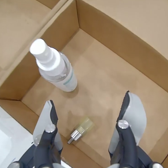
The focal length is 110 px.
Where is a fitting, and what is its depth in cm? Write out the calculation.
Location: (82, 130)
Opposite edges: (68, 143), (90, 120)
Span in pixels = sqrt((90 - 68)^2 + (143 - 120)^2) = 32 px
True span: about 6.0 cm
Distance from the camera = focal length * true span / span in pixels = 110 * 6.0 / 32 = 20.6 cm
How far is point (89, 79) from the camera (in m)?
0.226
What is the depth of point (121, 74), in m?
0.226
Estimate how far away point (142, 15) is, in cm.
18.6
